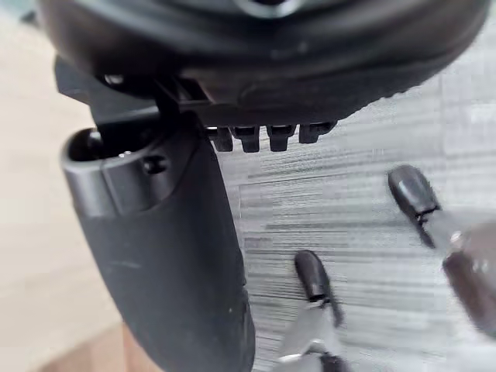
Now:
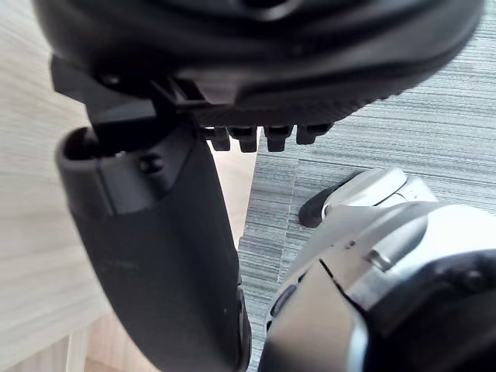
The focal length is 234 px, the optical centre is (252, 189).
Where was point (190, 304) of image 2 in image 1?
on the gripper
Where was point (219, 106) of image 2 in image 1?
on the gripper
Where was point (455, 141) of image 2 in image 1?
[368, 132]
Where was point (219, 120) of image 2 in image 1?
on the gripper
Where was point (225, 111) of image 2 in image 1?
on the gripper
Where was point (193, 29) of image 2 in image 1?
on the gripper
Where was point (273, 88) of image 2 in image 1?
on the gripper
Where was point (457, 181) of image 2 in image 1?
[377, 170]
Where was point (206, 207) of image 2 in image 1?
on the gripper
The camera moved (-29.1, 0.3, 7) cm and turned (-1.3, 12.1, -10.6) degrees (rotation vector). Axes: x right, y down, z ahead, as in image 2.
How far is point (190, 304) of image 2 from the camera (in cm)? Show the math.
In image 1: it moves with the camera, so can't triangulate
Depth by eye ≈ 5.8 cm
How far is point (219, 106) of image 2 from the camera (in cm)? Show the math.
In image 1: it moves with the camera, so can't triangulate
Depth by eye ≈ 5.6 cm
